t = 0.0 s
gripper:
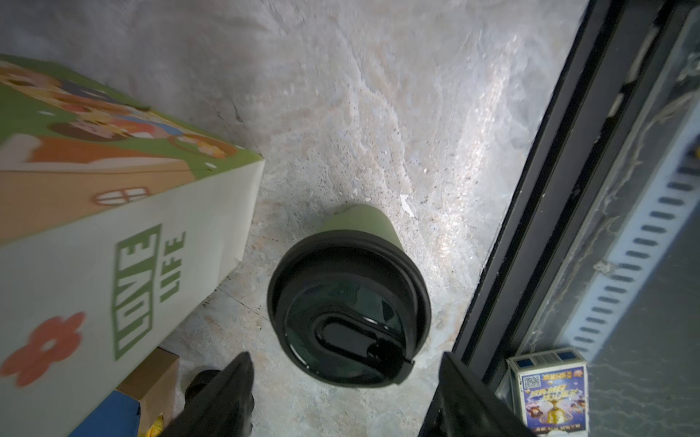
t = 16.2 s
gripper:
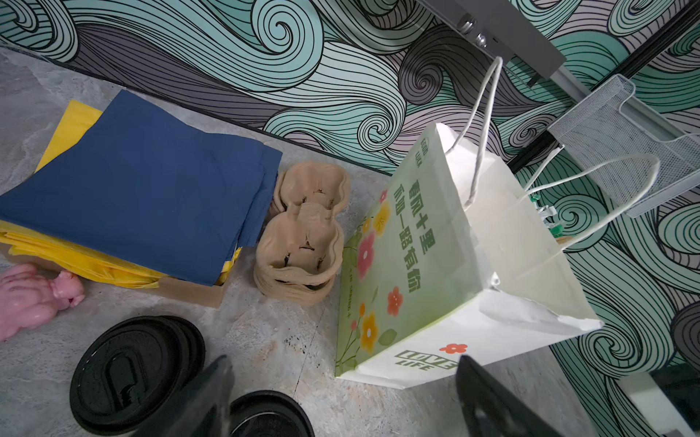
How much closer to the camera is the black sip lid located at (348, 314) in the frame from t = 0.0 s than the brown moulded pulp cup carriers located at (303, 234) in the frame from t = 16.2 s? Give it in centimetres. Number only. 23.6
